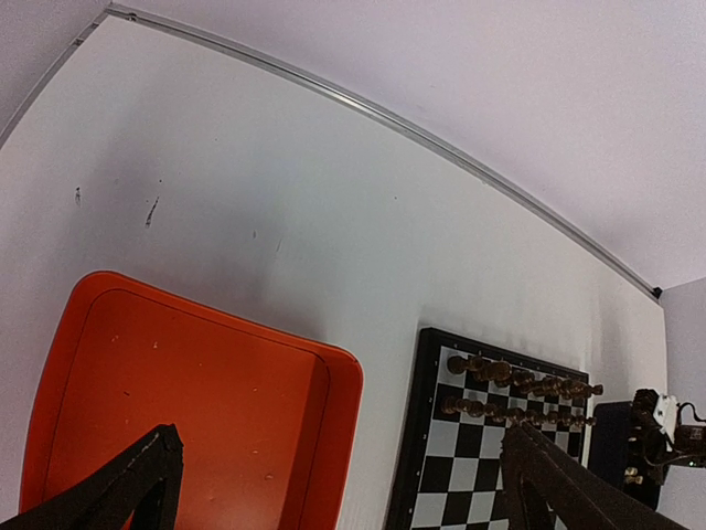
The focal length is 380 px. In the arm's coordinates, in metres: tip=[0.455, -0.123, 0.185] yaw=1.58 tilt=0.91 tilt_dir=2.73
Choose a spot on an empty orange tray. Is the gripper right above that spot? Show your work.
Empty orange tray: at (166, 398)
Where the gripper would land: (226, 413)
Error right in the image ≈ -0.042 m
Error up in the image ≈ 0.007 m
Image right, in the arm's axes = (cos(yaw), sin(yaw)) = (cos(1.58), sin(1.58)) = (-0.009, 1.000)
Image up, in the arm's axes = (-sin(yaw), cos(yaw)) = (-1.000, -0.009)
Move = error right × image right + error up × image up = -0.042 × (-0.009, 1.000) + 0.007 × (-1.000, -0.009) = (-0.007, -0.042) m
Goal = tip + move = (0.455, -0.123) + (-0.007, -0.042) = (0.448, -0.165) m
Distance to move = √((-0.007)² + (-0.042)²) = 0.043 m
Lined up (within 0.02 m)? 0.043 ≥ 0.02, so no
